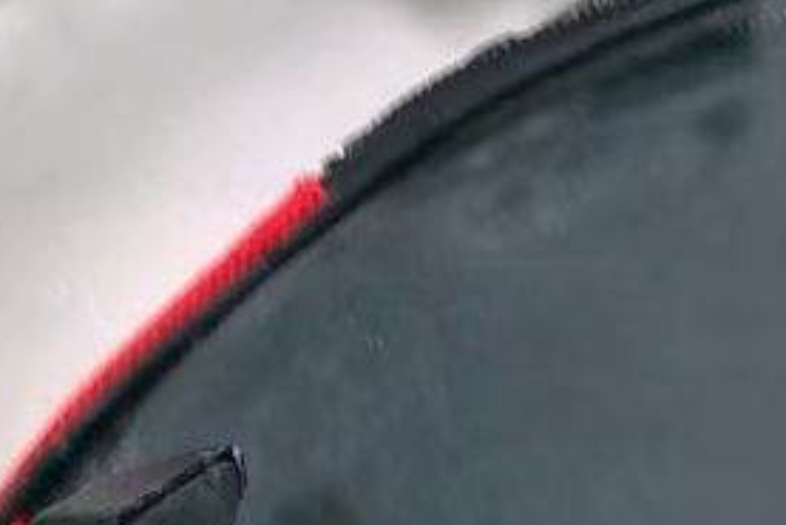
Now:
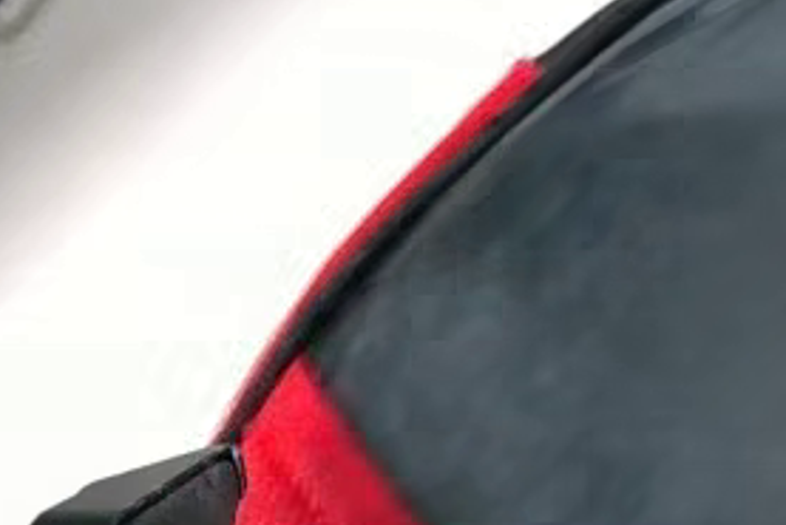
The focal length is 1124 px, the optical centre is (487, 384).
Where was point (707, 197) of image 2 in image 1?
[514, 336]
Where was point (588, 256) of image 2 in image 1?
[379, 396]
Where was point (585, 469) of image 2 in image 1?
out of view
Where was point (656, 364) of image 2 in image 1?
out of view
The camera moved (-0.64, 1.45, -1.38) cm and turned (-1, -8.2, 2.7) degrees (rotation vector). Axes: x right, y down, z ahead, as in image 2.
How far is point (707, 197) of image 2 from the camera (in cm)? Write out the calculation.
Same point in image 1: (514, 336)
Lens distortion: small
Corrected for the turn = (514, 336) rotated by (1, 8.2, -2.7) degrees = (674, 310)
Disparity in y = 310 - 197 = 113 px
Pixels from centre = 310 - 384 = -74 px
Depth = (focal length * move down - pixels from centre * move ahead) / disparity = (1124 * 1.45 - (-74) * (-1.38)) / 113 = (1629.8 - 102.12) / 113 = 1527.68 / 113 = 13.5 cm
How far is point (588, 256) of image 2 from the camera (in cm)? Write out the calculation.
Same point in image 1: (379, 396)
Lens distortion: small
Corrected for the turn = (379, 396) rotated by (1, 8.2, -2.7) degrees = (540, 378)
Disparity in y = 378 - 256 = 122 px
Pixels from centre = 378 - 384 = -6 px
Depth = (focal length * move down - pixels from centre * move ahead) / disparity = (1124 * 1.45 - (-6) * (-1.38)) / 122 = (1629.8 - 8.28) / 122 = 1621.52 / 122 = 13.3 cm
